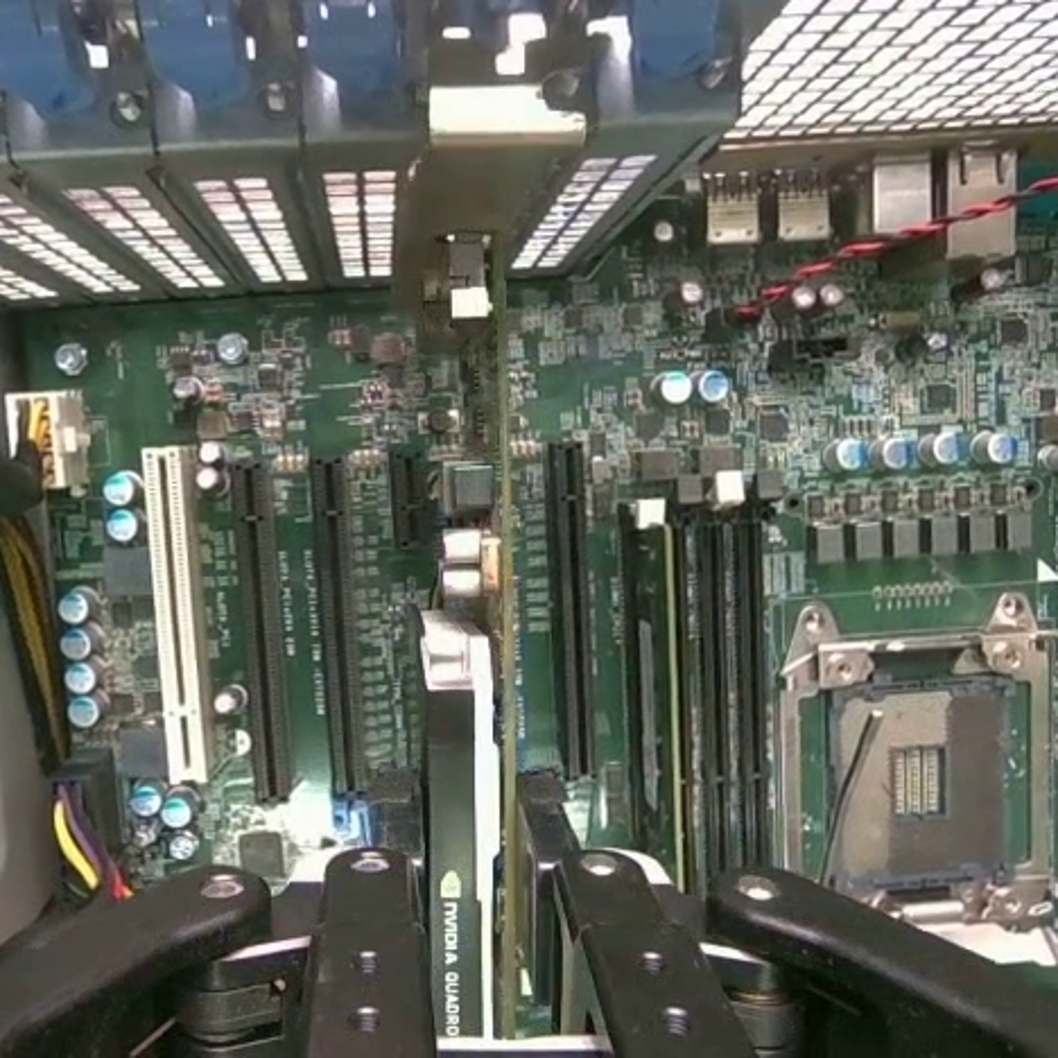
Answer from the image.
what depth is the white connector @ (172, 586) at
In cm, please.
About 22.4 centimeters.

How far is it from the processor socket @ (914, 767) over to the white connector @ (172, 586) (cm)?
About 20.8 centimeters.

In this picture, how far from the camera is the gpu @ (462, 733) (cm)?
About 13.7 centimeters.

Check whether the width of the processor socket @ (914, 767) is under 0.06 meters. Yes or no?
No.

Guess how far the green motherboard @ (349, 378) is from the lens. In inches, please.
About 9.2 inches.

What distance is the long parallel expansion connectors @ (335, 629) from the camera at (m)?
About 0.236 meters.

